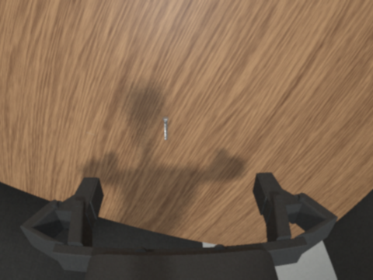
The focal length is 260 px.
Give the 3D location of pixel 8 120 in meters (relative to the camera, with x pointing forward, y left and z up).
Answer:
(0.227, 0.189, 0.020)

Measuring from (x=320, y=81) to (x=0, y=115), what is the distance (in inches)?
12.88

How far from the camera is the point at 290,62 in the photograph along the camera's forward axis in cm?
21.1

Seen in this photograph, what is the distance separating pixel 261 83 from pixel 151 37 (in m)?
0.106

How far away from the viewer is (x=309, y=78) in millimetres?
221

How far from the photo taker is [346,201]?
13.81 inches

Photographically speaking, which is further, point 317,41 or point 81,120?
point 81,120

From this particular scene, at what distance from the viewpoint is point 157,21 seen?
0.184 m

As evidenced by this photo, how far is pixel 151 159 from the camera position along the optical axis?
27.0 centimetres

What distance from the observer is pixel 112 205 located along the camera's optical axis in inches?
12.33

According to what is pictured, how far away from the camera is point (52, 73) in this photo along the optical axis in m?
0.202

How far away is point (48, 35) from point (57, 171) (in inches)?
6.23

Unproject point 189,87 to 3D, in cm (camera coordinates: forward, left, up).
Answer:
(22.2, -0.2, 4.6)

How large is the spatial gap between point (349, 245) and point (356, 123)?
0.385 metres

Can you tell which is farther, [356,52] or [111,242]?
[111,242]

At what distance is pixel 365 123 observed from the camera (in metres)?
0.258

